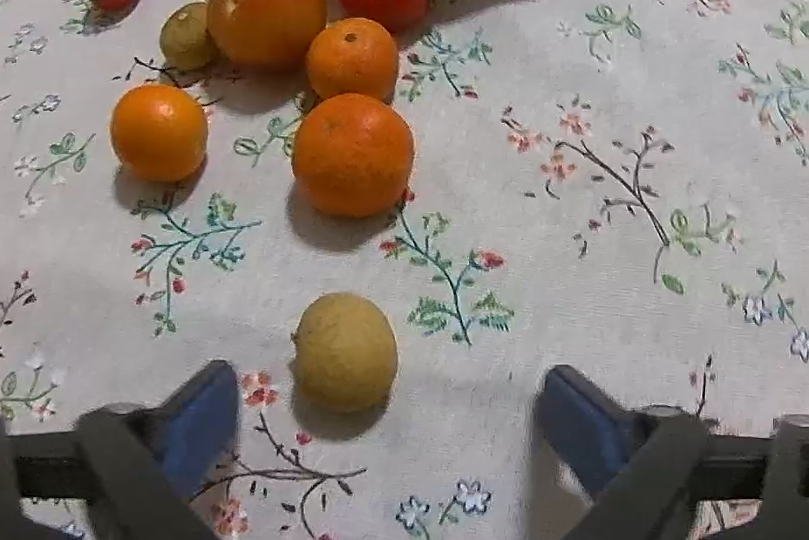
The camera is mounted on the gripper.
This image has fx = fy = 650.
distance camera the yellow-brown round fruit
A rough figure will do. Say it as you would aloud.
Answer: fifteen centimetres
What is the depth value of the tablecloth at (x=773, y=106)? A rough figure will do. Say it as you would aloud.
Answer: twenty centimetres
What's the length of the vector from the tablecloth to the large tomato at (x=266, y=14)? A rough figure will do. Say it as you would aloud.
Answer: eighteen centimetres
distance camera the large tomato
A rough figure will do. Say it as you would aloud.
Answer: twenty-one centimetres
